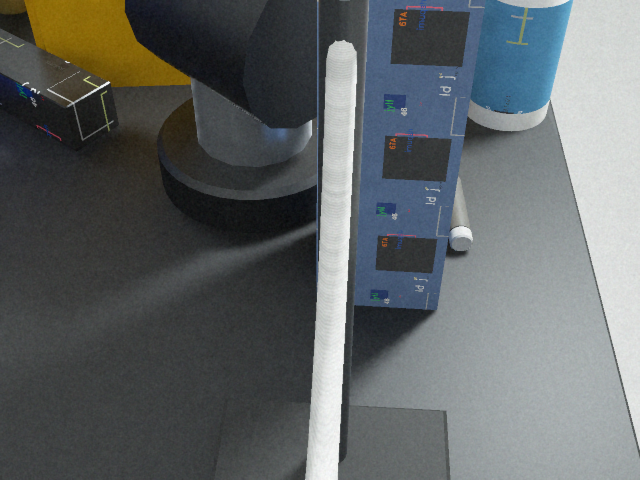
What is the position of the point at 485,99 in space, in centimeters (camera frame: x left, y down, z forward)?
(-11.8, -10.0, 57.8)

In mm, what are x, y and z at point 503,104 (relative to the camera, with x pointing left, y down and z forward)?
(-130, -96, 573)

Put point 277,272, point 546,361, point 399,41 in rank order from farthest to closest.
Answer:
point 277,272
point 546,361
point 399,41

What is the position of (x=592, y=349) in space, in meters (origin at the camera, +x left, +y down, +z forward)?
(-0.149, 0.060, 0.443)

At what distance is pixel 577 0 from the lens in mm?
2350

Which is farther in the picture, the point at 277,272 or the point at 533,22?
the point at 533,22

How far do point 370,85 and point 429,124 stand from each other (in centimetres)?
3.4

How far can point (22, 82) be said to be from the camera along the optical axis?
0.564 meters

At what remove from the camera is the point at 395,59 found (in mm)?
352

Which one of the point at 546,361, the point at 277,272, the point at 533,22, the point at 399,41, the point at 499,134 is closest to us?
the point at 399,41

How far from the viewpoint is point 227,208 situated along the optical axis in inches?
19.35

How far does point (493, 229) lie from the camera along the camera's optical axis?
51.2 centimetres

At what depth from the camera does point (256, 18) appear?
1.326 ft

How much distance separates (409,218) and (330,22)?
20.6cm

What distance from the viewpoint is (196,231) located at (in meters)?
0.510

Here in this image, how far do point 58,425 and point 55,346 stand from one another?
0.052m

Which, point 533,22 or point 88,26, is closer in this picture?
point 533,22

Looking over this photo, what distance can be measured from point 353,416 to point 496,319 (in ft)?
0.372

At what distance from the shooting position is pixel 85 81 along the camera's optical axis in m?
0.565

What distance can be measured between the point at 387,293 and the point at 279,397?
0.283ft

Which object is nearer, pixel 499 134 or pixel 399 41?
pixel 399 41

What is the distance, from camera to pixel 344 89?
0.746 feet

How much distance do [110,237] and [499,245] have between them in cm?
24.3
